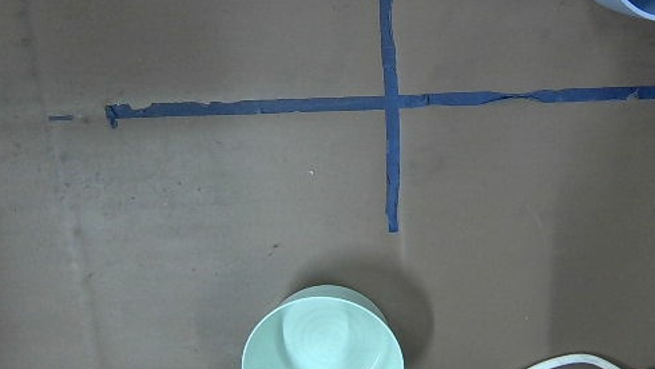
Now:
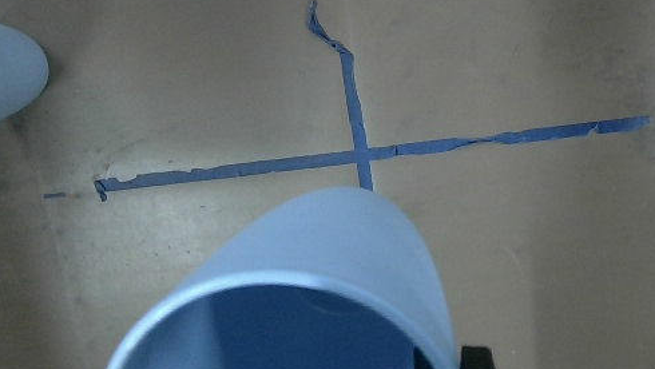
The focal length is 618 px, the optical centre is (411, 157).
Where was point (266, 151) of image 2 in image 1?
[291, 89]
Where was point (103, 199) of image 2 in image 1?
[113, 127]
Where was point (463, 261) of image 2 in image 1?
[485, 221]
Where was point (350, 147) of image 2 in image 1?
[380, 92]
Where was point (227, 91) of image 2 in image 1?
[256, 21]
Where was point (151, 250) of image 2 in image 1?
[160, 185]
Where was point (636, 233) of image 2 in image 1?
out of view
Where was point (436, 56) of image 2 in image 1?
[479, 3]
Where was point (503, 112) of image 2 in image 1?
[542, 69]
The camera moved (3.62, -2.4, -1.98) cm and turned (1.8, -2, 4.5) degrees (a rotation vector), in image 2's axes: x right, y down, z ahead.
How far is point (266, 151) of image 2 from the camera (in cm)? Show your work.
Match in image 1: (291, 89)
Lens distortion: small
Without the rotation = (291, 89) rotated by (-1.8, 2, -4.5) degrees = (309, 118)
Shift in x = 309 - 266 = 43 px
Pixels from centre = 309 - 411 = -102 px
Depth = (focal length * move right - pixels from centre * move ahead) / shift = (618 * 3.62 - (-102) * (-1.98)) / 43 = (2237.16 - 201.96) / 43 = 2035.2 / 43 = 47.3 cm
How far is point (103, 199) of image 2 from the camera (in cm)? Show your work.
Match in image 1: (113, 127)
Lens distortion: small
Without the rotation = (113, 127) rotated by (-1.8, 2, -4.5) degrees = (139, 169)
Shift in x = 139 - 103 = 36 px
Pixels from centre = 139 - 411 = -272 px
Depth = (focal length * move right - pixels from centre * move ahead) / shift = (618 * 3.62 - (-272) * (-1.98)) / 36 = (2237.16 - 538.56) / 36 = 1698.6 / 36 = 47.2 cm
